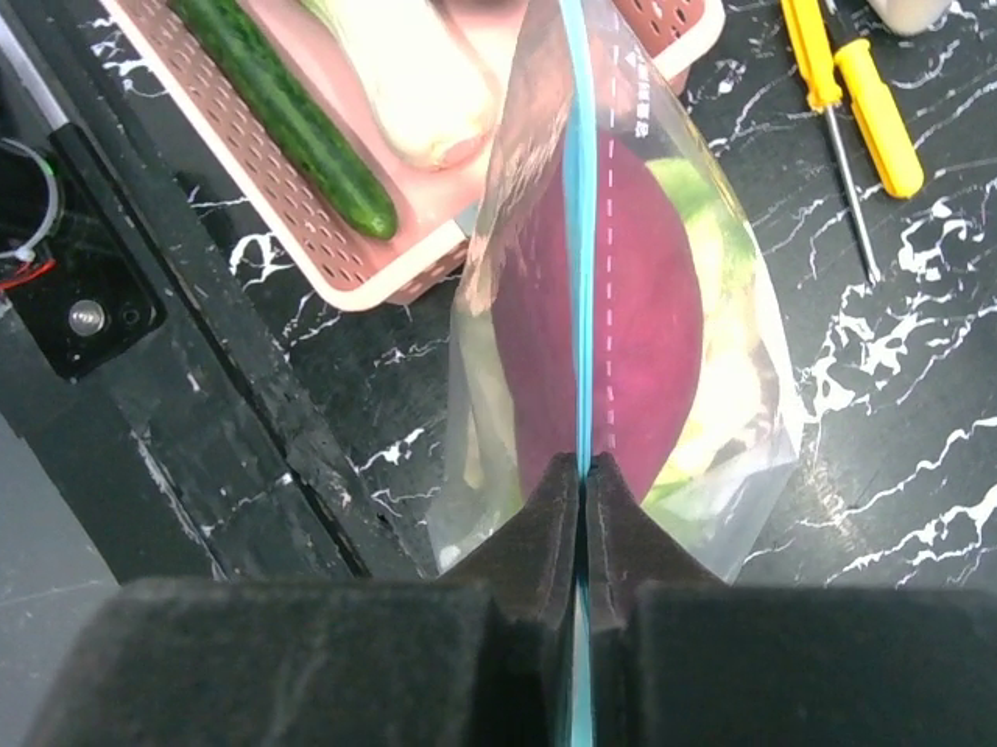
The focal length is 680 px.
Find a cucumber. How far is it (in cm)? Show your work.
Pixel: (312, 143)
Opposite edges: (266, 129), (309, 96)
Size in pixels = √((309 − 266)² + (129 − 96)²) = 54 px
Real size ≈ 2.8 cm
Depth = focal length × real size / size in pixels = 680 × 2.8 / 54 = 35.3 cm
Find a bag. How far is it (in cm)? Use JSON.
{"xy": [620, 346], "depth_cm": 14.4}
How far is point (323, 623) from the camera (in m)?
0.033
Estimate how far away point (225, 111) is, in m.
0.320
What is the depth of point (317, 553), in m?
0.377
